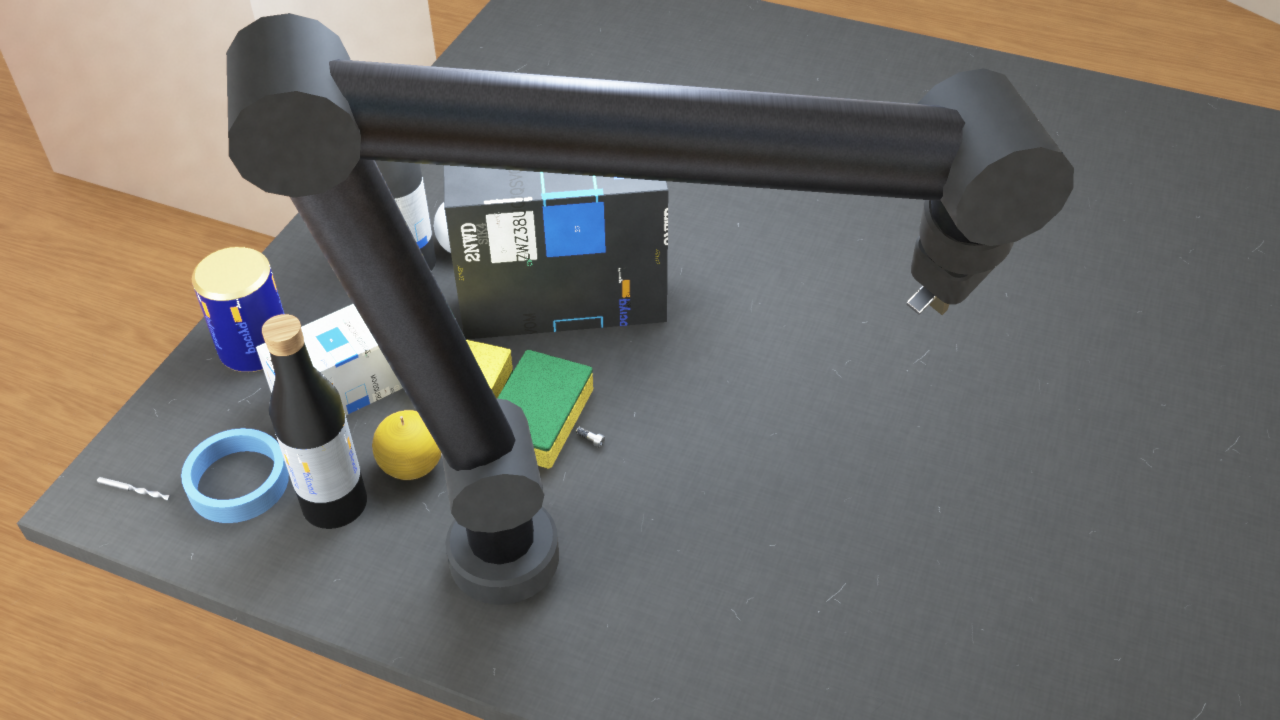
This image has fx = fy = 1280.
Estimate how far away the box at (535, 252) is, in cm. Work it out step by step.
True size ≈ 21.1 cm
Opposite edges: (451, 252), (667, 252)
Size in pixels = 667 − 451 = 216 px
Depth = focal length × true size / size in pixels = 1280 × 21.1 / 216 = 125.0 cm
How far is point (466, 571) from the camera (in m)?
1.089
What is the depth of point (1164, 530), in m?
1.155
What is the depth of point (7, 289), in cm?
242.1
